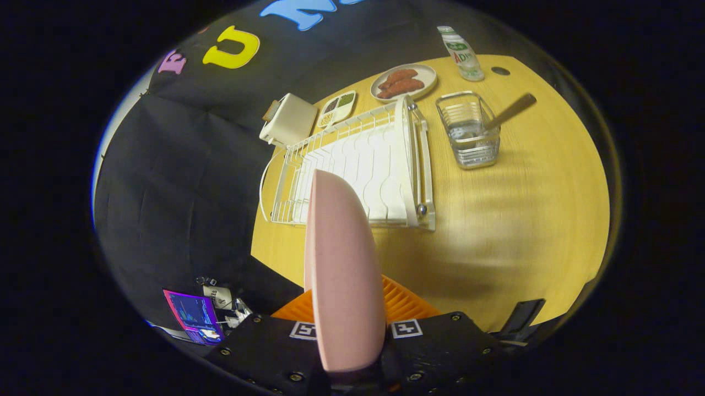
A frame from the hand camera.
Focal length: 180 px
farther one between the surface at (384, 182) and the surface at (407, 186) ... The surface at (384, 182).
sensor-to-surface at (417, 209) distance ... 18.9 centimeters.
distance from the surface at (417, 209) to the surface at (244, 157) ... 113.8 centimeters.
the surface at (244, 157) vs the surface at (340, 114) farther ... The surface at (244, 157).
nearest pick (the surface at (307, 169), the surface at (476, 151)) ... The surface at (476, 151).
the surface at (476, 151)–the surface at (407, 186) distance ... 12.2 centimeters.
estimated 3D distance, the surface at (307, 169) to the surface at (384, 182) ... 29.1 centimeters.
